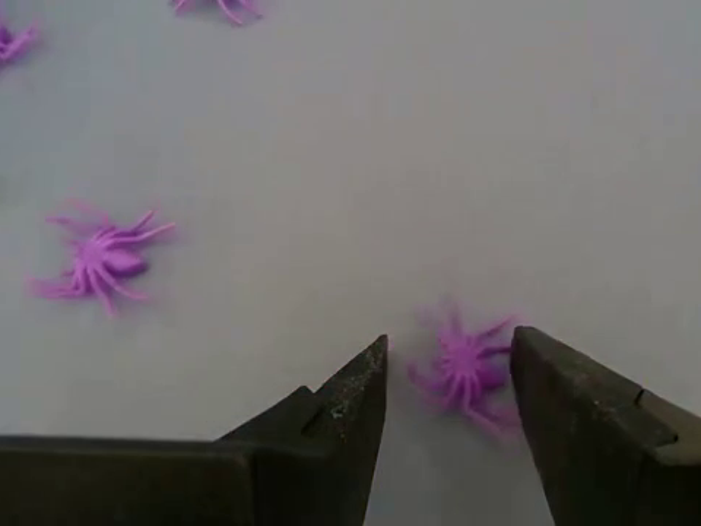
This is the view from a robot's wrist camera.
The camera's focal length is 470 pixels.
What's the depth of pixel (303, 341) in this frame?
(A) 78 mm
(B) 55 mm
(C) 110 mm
C
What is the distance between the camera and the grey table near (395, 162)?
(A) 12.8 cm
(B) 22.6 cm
A
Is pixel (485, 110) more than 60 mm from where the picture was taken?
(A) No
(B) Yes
B
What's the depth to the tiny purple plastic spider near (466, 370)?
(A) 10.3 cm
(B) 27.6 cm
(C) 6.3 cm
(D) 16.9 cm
A
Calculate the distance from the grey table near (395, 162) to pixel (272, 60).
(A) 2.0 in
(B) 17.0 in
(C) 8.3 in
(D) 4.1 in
A
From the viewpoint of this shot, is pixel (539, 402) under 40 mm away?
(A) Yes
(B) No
B
